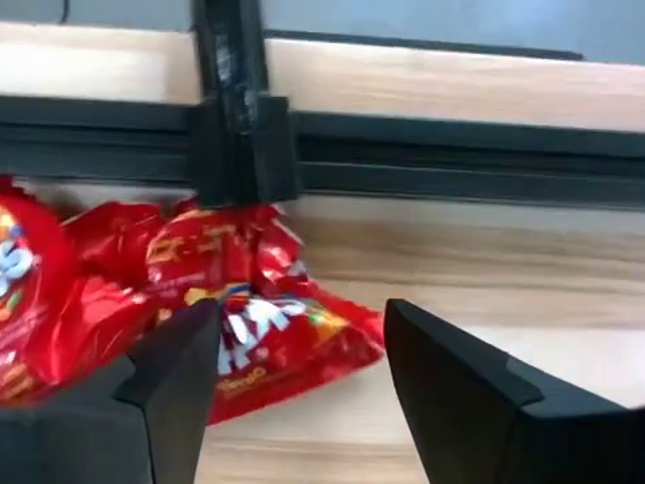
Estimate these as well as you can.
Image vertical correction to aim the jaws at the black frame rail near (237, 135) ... Up.
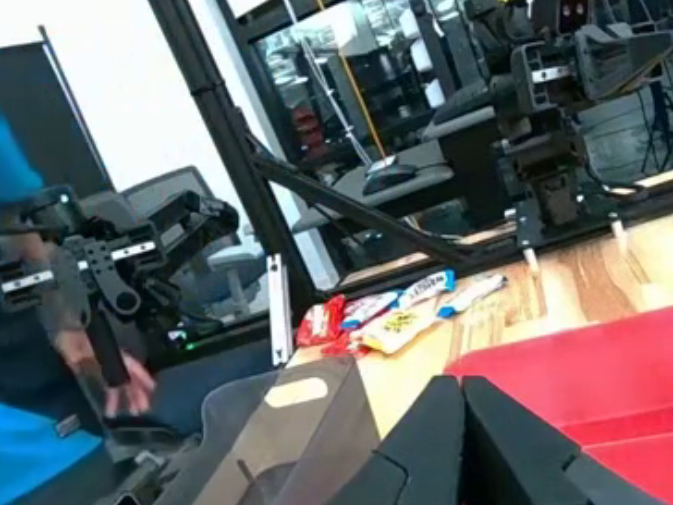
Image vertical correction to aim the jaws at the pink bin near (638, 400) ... Down.
